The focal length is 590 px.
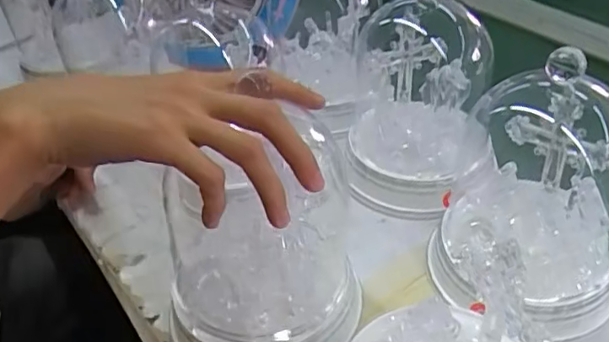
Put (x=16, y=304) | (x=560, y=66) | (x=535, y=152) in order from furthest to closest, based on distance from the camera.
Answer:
(x=16, y=304) → (x=535, y=152) → (x=560, y=66)

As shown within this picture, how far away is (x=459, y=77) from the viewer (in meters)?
0.547

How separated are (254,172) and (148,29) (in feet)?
1.374

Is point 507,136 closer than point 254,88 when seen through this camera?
No

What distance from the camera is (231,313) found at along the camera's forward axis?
0.439 meters

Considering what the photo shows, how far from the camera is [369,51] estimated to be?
1.799 ft

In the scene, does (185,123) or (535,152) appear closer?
(185,123)

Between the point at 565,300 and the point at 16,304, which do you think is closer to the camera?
the point at 565,300

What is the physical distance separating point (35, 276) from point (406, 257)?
0.553 meters

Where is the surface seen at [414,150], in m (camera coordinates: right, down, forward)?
(0.102, -0.019, 0.546)

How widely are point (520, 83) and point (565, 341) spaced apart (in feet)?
0.634

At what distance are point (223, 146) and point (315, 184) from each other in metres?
0.062

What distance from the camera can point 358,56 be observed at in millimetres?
581

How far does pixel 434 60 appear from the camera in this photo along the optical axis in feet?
1.854

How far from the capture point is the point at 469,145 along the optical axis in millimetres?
517

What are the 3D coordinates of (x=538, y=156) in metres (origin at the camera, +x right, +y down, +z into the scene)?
(0.183, -0.012, 0.456)

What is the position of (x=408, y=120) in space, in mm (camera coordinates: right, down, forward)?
(105, -51, 594)

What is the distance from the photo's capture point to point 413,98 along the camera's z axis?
566 mm

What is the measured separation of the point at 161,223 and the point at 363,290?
0.209 m

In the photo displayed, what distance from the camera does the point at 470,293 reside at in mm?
450

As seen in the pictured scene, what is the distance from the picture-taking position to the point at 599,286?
16.77 inches

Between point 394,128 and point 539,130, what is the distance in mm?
178

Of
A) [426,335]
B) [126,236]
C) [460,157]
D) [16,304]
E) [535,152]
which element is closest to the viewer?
[426,335]
